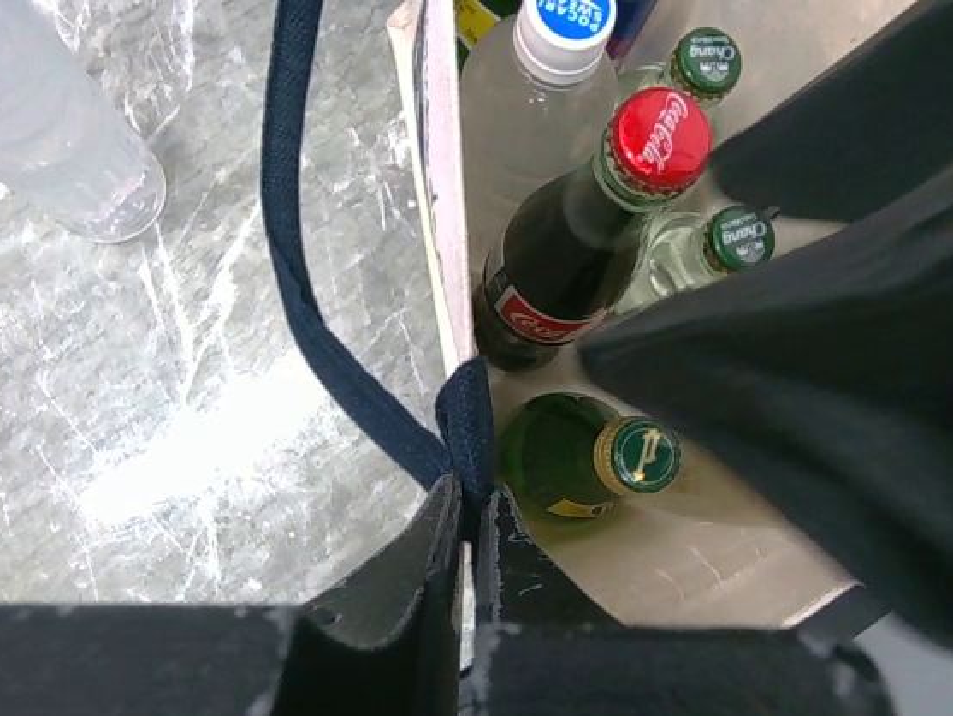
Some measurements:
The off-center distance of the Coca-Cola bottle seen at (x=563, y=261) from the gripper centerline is 25 millimeters right.
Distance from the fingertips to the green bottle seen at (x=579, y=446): 134 millimeters.
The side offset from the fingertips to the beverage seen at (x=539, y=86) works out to 16 millimeters right.
